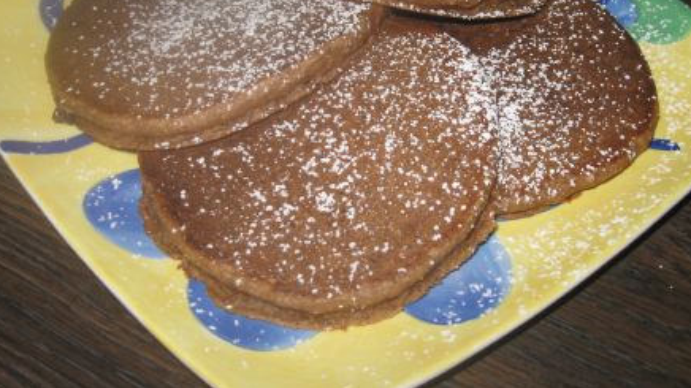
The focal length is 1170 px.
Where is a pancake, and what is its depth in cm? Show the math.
Position in the image: (339, 181)
Edge pixels: (178, 257), (492, 108)
Size in the image = √((492 − 178)² + (257 − 108)²) = 348 px
True size ≈ 12.0 cm
Depth = focal length × true size ÷ size in the image = 1170 × 12.0 ÷ 348 = 40.3 cm
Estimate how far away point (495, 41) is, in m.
0.464
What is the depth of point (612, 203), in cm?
41.5
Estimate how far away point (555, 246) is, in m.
0.403
